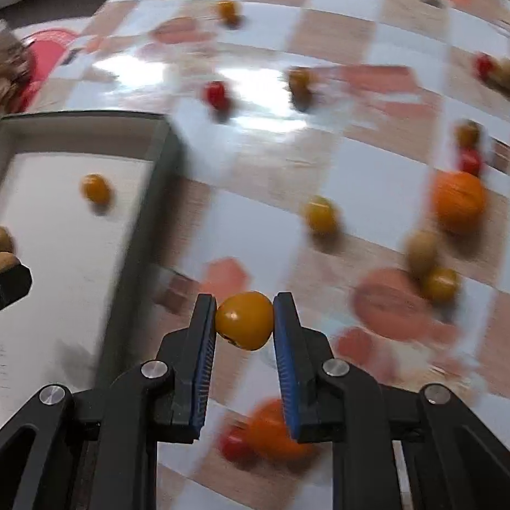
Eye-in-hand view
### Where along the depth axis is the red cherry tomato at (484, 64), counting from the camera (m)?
0.193 m

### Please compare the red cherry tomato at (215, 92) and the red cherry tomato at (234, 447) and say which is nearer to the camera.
the red cherry tomato at (234, 447)

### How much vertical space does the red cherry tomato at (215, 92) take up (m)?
0.017 m

